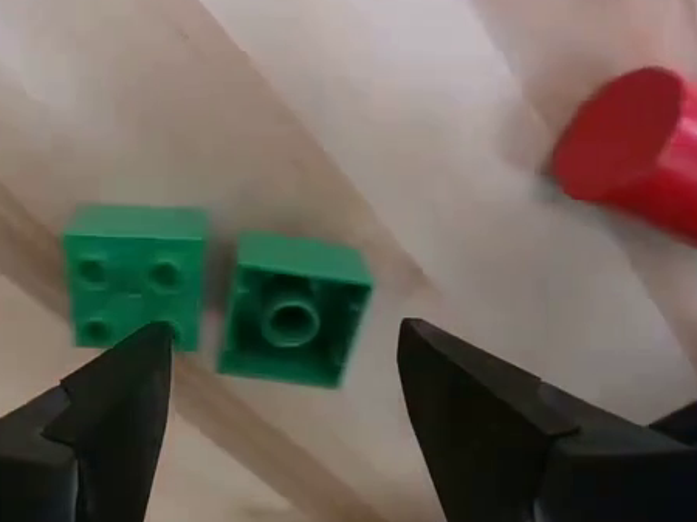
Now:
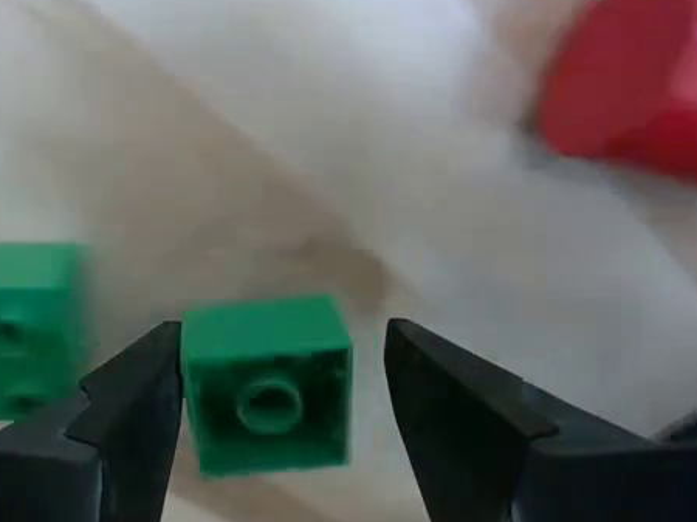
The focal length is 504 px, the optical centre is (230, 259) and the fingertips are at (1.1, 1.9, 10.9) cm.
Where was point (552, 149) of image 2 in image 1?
[562, 192]
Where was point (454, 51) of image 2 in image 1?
[492, 102]
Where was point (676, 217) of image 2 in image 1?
[655, 263]
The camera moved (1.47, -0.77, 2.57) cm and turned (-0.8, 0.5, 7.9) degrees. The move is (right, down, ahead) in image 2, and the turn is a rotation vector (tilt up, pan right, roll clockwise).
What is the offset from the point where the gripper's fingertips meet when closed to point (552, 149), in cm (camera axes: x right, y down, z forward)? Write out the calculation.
Match in image 1: (562, 192)
Lens distortion: small
Corrected for the turn = (562, 192) rotated by (0.8, -0.5, -7.9) degrees = (544, 141)
Parallax in x = 544 - 552 = -8 px, too small to triangulate
Estimated depth ~ 9.8 cm
Right of the camera = (x - centre x) * depth / focal length = (552 - 230) * 9.8 / 504 = 6.3 cm
Down from the camera = (y - centre y) * depth / focal length = (149 - 259) * 9.8 / 504 = -2.1 cm
From the fingertips = (right, down, depth) - fingertips = (6.3, -2.1, 9.8) - (1.1, 1.9, 10.9) = (5.2, -4.0, -1.1) cm
Would closing now pinch that exact spot? no
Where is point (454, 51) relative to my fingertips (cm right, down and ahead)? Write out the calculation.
Match in image 1: (492, 102)
Lens distortion: small, but the shift is too small to rely on once the turn is undone
Estimated depth ~ 9.0 cm
Right of the camera = (x - centre x) * depth / focal length = (454 - 230) * 9.0 / 504 = 4.0 cm
Down from the camera = (y - centre y) * depth / focal length = (51 - 259) * 9.0 / 504 = -3.7 cm
From the fingertips = (right, down, depth) - fingertips = (4.0, -3.7, 9.0) - (1.1, 1.9, 10.9) = (2.9, -5.6, -1.9) cm
Would closing now pinch that exact spot? no
